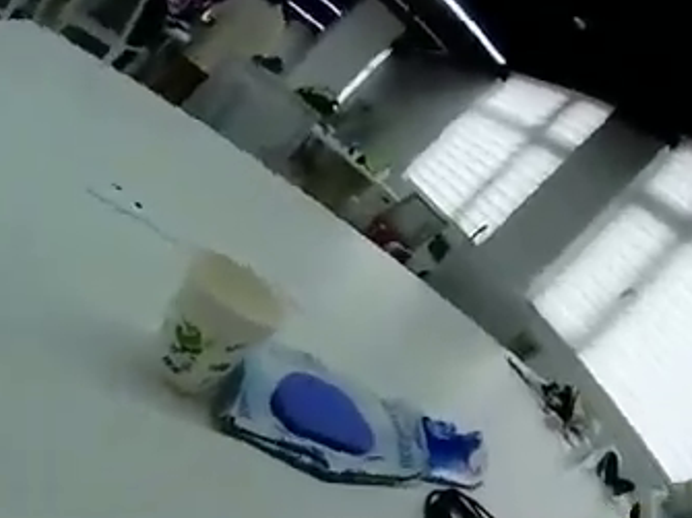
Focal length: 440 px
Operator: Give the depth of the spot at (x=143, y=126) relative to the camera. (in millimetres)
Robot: It's about 654 mm away.
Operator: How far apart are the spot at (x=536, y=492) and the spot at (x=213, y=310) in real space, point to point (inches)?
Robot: Roughly 24.8 in in a straight line.
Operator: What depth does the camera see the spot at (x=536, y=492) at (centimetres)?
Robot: 59.6 cm, roughly.
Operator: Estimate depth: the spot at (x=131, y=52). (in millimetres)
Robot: I'd estimate 2204 mm.
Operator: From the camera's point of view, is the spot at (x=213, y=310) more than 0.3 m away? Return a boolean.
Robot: False
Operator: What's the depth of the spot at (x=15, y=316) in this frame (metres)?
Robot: It's roughly 0.215 m from the lens.
